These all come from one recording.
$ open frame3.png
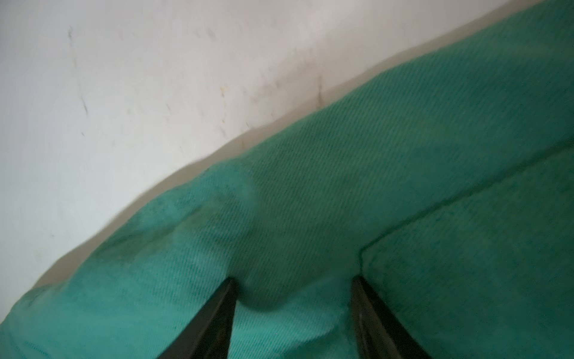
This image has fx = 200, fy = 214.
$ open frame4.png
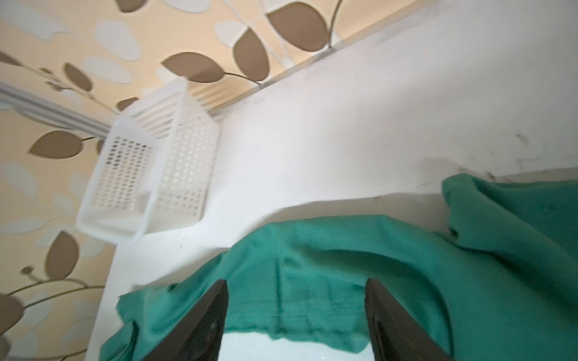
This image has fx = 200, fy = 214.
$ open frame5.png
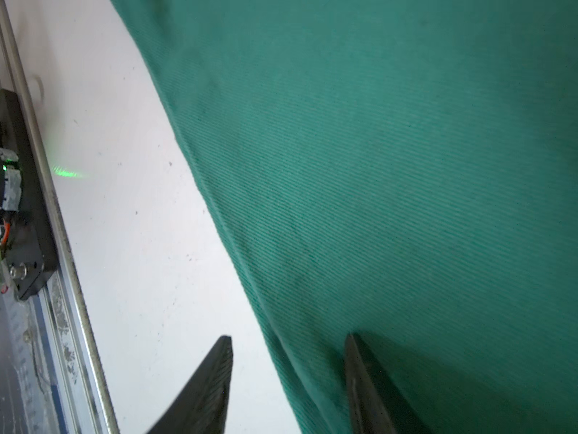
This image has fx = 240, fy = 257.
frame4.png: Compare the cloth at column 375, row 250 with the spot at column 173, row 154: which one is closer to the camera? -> the cloth at column 375, row 250
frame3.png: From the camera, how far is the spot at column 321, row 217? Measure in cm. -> about 8.8 cm
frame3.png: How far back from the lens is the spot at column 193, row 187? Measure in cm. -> about 10.8 cm
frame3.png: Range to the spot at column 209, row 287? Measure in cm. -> about 9.7 cm
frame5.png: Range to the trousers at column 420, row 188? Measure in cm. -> about 8.5 cm
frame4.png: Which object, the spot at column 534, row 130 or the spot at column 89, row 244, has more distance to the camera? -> the spot at column 89, row 244
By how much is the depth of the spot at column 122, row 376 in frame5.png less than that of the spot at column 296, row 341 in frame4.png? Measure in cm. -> 4.4 cm
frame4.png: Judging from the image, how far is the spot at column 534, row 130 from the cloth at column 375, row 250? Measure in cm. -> about 16.3 cm
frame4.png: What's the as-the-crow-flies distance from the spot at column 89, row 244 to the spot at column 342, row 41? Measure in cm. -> about 79.4 cm
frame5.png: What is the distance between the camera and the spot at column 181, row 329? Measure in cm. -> about 14.4 cm
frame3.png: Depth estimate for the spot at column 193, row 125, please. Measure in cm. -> about 11.8 cm
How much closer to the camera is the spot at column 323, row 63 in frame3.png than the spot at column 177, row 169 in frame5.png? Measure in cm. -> 5.0 cm
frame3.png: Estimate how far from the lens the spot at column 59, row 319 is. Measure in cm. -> about 13.4 cm
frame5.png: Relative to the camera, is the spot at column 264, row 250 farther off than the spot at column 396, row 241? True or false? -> true
